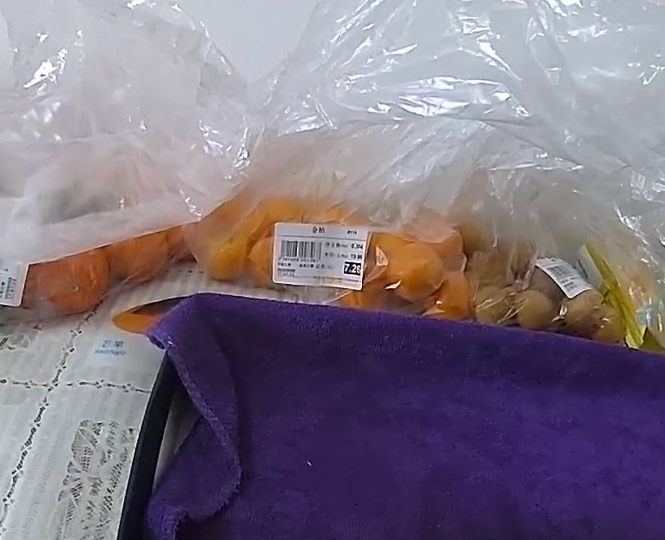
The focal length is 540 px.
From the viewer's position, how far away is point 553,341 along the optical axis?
0.264 meters

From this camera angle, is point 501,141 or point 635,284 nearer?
point 501,141

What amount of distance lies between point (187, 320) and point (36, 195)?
97mm

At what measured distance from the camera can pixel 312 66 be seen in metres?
0.219

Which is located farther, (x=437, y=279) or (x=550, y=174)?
(x=437, y=279)

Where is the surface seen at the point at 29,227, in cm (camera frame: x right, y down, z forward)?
(-14.5, -3.0, 22.8)

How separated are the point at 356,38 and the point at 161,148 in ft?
0.285

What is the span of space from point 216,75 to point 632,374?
0.871 feet

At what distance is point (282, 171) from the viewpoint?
23.6 centimetres

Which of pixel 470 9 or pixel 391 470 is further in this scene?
pixel 391 470

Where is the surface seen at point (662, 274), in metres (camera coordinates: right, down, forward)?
(0.182, -0.007, 0.259)

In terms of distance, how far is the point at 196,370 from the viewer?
214 mm

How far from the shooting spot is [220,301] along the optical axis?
244mm

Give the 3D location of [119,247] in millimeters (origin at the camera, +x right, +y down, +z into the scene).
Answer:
(-127, -19, 304)

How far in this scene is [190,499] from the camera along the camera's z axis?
0.561 feet

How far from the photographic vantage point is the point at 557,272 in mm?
326

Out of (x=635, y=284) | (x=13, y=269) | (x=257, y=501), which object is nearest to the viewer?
(x=257, y=501)

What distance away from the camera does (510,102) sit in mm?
150

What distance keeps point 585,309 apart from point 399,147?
159 millimetres

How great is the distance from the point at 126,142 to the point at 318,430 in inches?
5.89

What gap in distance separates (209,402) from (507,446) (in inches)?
5.46

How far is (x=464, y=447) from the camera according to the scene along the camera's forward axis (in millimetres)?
228

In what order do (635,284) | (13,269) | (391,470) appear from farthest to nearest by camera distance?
(635,284) > (13,269) > (391,470)
